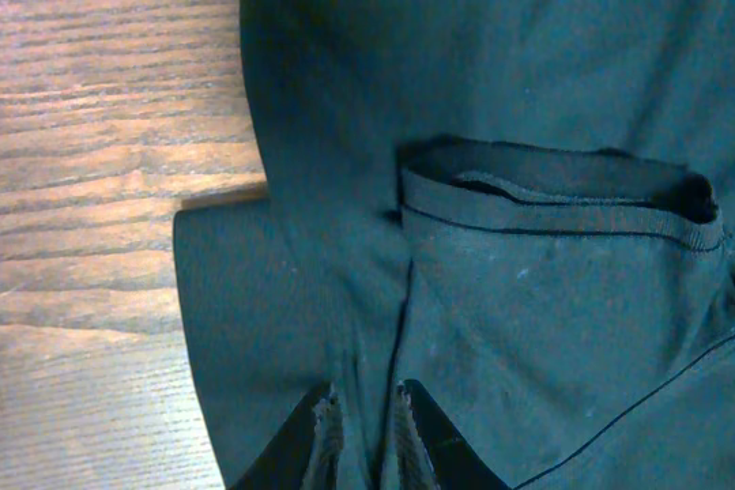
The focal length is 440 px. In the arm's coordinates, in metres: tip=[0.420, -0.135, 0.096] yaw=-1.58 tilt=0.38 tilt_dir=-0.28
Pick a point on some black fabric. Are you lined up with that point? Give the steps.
Black fabric: at (389, 82)
Where the gripper would land: (341, 300)
Error right in the picture ~ 0.020 m
Error up in the picture ~ 0.094 m
Picture right, in the arm's axes = (cos(yaw), sin(yaw)) = (cos(-1.58), sin(-1.58)) = (-0.009, -1.000)
Picture up, in the arm's axes = (-sin(yaw), cos(yaw)) = (1.000, -0.009)
Move = error right * picture right + error up * picture up = 0.020 * (-0.009, -1.000) + 0.094 * (1.000, -0.009) = (0.094, -0.021) m
Target = tip + move = (0.420, -0.135) + (0.094, -0.021) = (0.514, -0.156) m
Length of the move = sqrt(0.094**2 + (-0.021)**2) = 0.096 m
Lined up (within 0.02 m)? 0.096 >= 0.02, so no
